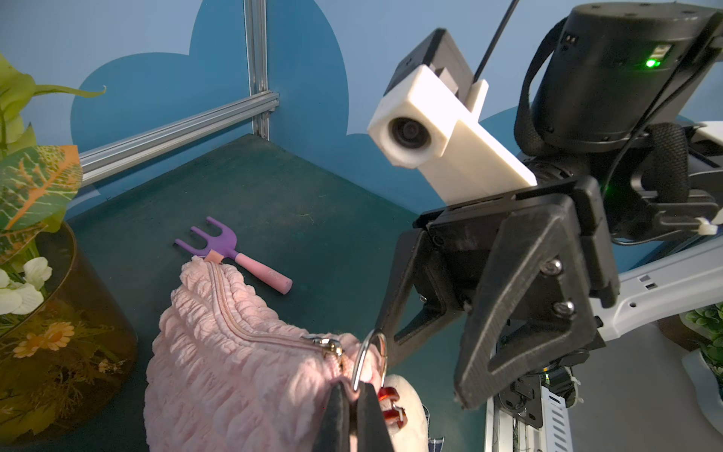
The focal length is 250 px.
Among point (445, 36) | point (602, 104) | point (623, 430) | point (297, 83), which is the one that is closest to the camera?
point (445, 36)

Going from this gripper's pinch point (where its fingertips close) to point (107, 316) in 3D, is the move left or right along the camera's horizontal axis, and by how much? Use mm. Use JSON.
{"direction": "left", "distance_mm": 253}

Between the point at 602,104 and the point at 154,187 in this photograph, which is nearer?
the point at 602,104

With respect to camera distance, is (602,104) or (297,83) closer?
(602,104)

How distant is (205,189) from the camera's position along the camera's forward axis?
0.51 metres

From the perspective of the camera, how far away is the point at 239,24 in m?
0.54

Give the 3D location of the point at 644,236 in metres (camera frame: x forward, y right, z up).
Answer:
(0.173, 0.198, 0.007)

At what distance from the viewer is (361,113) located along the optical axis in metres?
0.60

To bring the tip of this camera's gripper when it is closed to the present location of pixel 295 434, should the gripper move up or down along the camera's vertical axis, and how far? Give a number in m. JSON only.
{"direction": "down", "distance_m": 0.025}

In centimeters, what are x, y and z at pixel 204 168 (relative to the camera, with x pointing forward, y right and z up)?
(54.7, -32.9, 15.5)

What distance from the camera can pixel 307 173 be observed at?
2.048 ft

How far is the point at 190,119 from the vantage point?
50.3cm

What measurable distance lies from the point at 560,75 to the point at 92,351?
0.43 m

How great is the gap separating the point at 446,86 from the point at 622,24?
94 mm

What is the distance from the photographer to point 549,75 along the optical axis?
160 millimetres

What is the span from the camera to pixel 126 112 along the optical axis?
42.7 cm

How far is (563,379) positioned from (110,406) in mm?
623

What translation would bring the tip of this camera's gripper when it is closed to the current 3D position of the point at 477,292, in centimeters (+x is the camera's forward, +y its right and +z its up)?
(2.2, 5.6, 3.0)

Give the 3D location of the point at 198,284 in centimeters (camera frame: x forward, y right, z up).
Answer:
(21.1, -13.2, -3.0)

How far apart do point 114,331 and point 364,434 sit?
1.089ft

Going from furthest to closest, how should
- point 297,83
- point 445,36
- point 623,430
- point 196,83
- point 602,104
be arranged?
point 297,83, point 196,83, point 623,430, point 602,104, point 445,36

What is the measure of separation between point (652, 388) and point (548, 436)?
0.28 metres

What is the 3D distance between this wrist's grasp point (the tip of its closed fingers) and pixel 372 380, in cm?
1.5

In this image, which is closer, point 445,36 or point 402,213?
point 445,36

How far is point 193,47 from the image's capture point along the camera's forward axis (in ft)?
1.56

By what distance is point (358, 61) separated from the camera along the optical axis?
1.788ft

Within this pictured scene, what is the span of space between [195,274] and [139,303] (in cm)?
21.5
